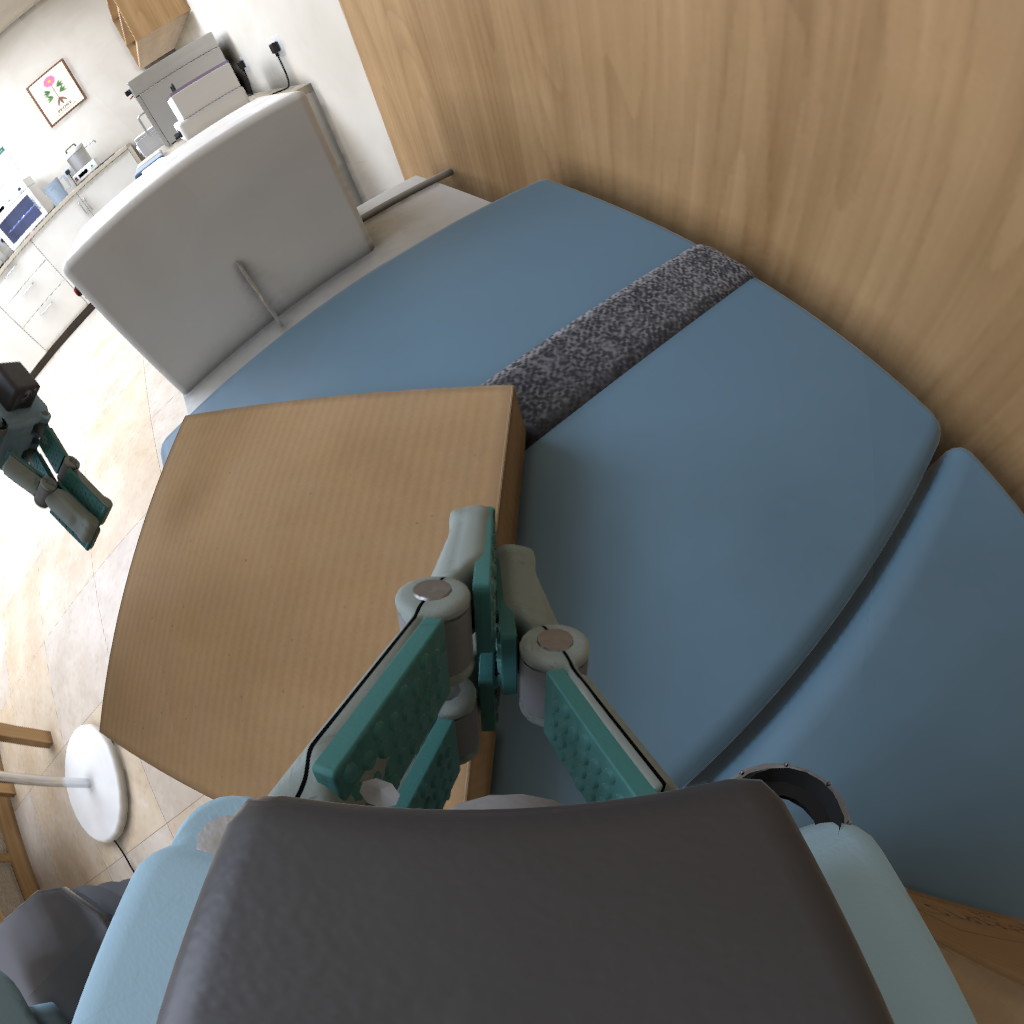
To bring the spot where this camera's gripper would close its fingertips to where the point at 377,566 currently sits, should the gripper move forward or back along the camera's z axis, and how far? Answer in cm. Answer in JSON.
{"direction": "forward", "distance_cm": 13.0}

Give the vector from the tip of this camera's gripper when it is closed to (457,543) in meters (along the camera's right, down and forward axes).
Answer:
(-0.008, -0.016, -0.019)

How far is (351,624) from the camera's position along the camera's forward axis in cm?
24.8

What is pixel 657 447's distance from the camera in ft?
1.07

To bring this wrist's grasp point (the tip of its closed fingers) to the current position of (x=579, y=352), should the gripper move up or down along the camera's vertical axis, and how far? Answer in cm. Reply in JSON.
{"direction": "up", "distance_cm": 15.8}

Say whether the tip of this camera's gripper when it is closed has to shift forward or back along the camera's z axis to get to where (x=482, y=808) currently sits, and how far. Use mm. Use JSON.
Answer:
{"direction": "back", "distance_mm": 108}

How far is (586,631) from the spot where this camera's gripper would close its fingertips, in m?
0.17

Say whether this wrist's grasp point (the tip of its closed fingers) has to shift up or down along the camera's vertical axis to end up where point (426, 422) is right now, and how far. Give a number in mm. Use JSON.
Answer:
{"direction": "up", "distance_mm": 83}

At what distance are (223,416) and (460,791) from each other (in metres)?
0.35

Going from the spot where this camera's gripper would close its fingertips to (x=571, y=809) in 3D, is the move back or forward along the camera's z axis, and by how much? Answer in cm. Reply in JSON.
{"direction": "back", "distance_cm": 11.0}

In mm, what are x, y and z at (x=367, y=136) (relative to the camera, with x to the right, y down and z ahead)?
(-372, -966, 870)

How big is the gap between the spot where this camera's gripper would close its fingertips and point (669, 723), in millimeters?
188

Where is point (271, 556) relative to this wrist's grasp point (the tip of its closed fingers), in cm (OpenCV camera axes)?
(-15.4, 0.5, 14.5)

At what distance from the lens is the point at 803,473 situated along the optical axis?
0.980ft

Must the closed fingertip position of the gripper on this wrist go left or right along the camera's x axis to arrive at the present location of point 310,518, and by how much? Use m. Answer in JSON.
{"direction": "left", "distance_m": 0.127}

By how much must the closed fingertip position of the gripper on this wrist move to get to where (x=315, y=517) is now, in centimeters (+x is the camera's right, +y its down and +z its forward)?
(-12.3, -2.1, 15.1)

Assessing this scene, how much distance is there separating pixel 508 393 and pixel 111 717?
403 millimetres

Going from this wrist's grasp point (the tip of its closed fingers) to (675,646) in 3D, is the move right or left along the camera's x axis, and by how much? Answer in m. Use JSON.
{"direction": "right", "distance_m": 0.107}

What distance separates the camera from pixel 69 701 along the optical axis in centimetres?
94.9
